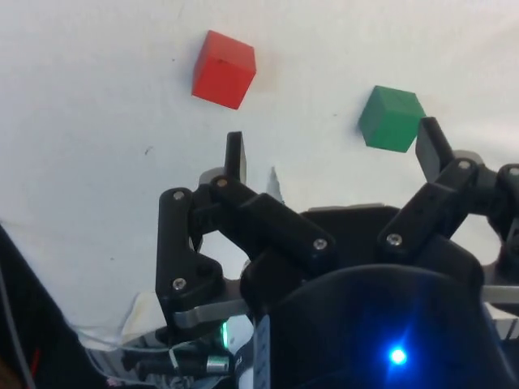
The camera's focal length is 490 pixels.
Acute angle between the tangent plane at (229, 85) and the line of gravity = 87 deg
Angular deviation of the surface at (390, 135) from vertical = 88 deg
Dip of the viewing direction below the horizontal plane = 47 deg
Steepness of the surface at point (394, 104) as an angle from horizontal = 88 deg
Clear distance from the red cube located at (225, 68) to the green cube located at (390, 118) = 0.14 m
